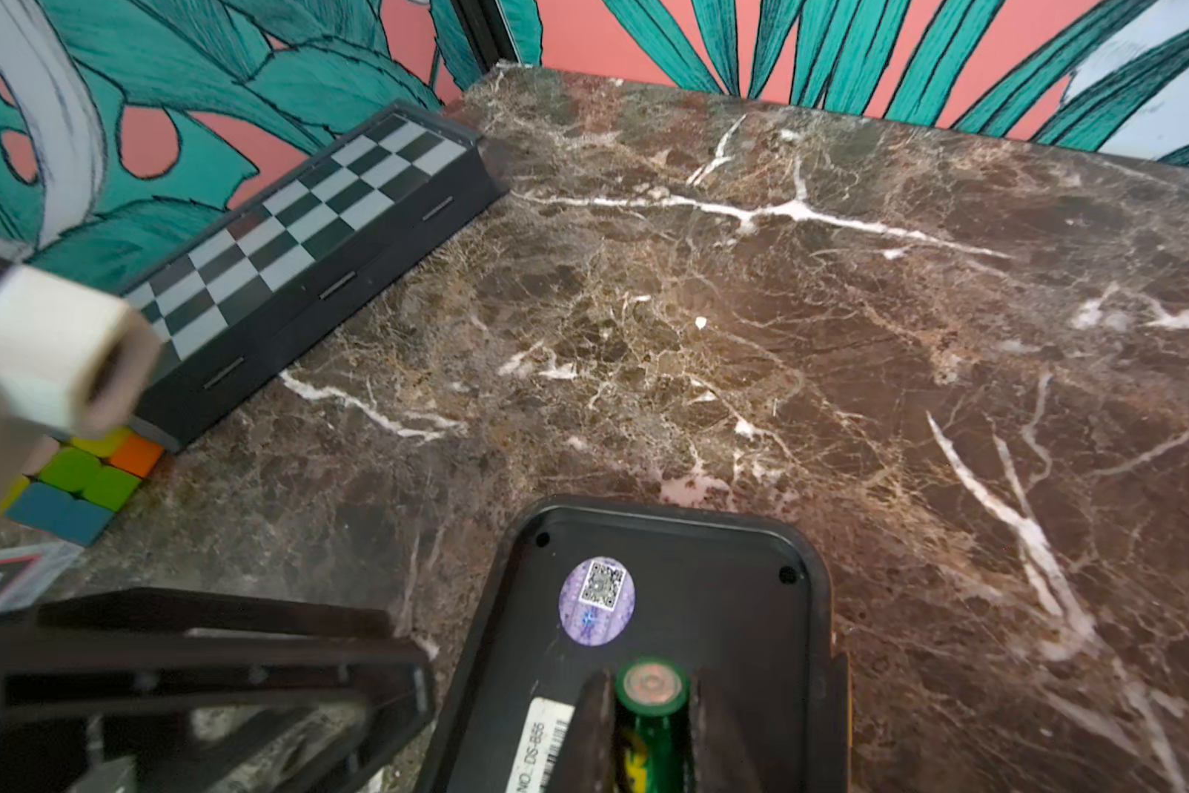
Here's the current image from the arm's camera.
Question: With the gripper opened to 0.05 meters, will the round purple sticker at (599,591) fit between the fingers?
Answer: yes

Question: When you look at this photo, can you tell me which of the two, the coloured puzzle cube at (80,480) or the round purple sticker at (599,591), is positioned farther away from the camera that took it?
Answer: The coloured puzzle cube is more distant.

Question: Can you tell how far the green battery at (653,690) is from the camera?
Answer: I'd say 88 millimeters.

